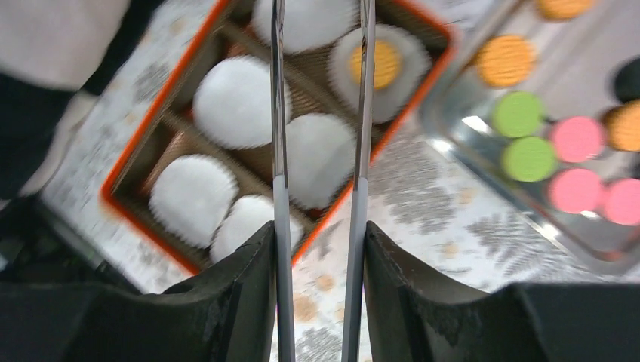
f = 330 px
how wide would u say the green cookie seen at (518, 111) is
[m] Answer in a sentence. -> My estimate is 0.047m.
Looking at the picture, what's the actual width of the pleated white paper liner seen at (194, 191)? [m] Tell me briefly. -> Best guess: 0.088m.
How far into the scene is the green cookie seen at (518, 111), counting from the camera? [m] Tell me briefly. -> About 0.310m.
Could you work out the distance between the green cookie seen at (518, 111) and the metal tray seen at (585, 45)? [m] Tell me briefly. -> Approximately 0.090m.
